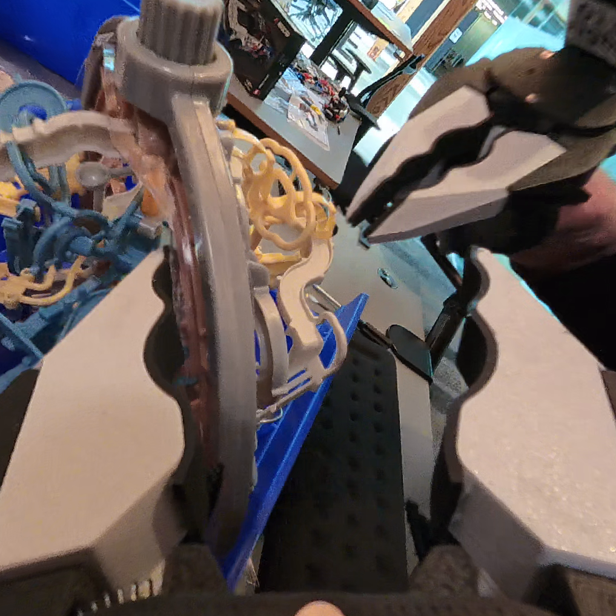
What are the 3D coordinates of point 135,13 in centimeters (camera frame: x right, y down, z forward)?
(-14.9, -25.8, 42.7)

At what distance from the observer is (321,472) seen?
33.8 cm

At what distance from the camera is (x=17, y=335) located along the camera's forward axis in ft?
0.562

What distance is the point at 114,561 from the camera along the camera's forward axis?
2.53 inches

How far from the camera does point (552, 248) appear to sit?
11.87 inches

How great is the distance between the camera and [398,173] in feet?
0.737

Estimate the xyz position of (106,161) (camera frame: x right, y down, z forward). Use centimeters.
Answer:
(-6.6, -4.9, 16.3)

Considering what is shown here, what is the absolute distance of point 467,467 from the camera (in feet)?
0.231

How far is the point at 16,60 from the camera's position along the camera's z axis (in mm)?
449

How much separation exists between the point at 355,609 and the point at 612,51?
0.934ft

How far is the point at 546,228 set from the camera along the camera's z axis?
24.3 centimetres
